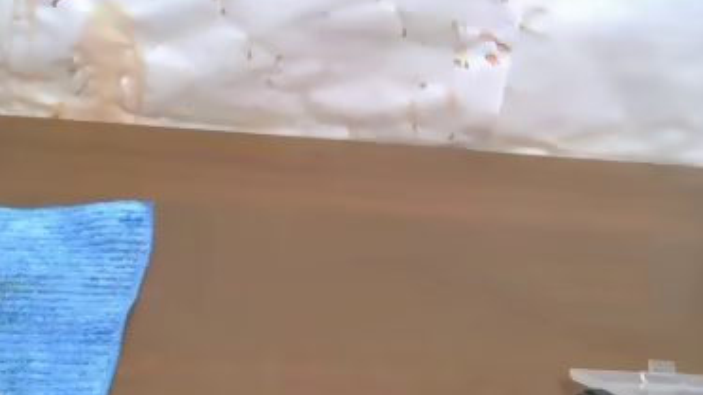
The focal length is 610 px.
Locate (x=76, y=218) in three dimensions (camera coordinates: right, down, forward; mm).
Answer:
(-196, 15, 415)

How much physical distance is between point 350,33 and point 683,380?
1.263ft

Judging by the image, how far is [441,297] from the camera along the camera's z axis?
421mm

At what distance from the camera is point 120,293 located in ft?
1.183

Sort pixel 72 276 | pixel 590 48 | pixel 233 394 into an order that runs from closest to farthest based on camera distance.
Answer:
1. pixel 233 394
2. pixel 72 276
3. pixel 590 48

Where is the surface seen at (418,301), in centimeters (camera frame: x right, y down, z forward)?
(4.3, 6.9, 41.2)

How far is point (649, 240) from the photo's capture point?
538 millimetres

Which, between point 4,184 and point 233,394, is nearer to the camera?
point 233,394

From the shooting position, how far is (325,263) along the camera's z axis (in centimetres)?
43.2

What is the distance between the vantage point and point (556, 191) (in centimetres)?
59.3

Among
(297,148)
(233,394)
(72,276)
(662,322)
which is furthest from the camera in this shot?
(297,148)

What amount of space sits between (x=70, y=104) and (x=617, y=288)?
1.641 feet

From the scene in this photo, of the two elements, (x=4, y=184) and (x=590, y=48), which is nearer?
(x=4, y=184)

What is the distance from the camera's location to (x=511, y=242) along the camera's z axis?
49.8 centimetres

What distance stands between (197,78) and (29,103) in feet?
0.549

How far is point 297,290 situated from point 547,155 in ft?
1.229

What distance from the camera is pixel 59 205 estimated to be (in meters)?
0.438

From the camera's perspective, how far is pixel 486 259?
47.2cm

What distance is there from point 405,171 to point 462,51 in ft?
0.433

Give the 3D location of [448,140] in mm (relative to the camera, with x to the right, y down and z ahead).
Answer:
(98, -58, 653)

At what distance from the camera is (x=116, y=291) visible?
0.362 m

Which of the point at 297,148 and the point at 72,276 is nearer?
the point at 72,276

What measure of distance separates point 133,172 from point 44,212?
3.70 inches
